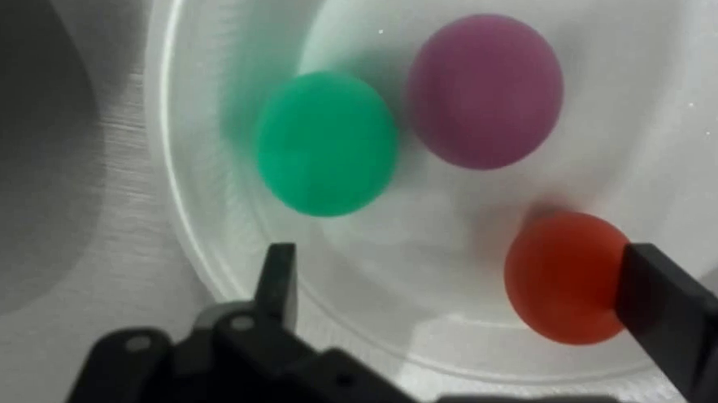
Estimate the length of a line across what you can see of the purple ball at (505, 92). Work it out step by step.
Actual size ≈ 3.9 cm
Opposite edges: (407, 92), (563, 92)
Size in the image = 563 - 407 = 156 px
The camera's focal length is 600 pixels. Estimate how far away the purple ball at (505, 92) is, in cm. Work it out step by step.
Depth = focal length * actual size / size in the image = 600 * 3.9 / 156 = 15.0 cm
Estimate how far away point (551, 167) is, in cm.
19.5
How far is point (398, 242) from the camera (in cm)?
21.2
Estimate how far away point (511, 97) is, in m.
0.142
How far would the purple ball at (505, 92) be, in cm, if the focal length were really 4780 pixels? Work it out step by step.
Depth = focal length * actual size / size in the image = 4780 * 3.9 / 156 = 119.5 cm
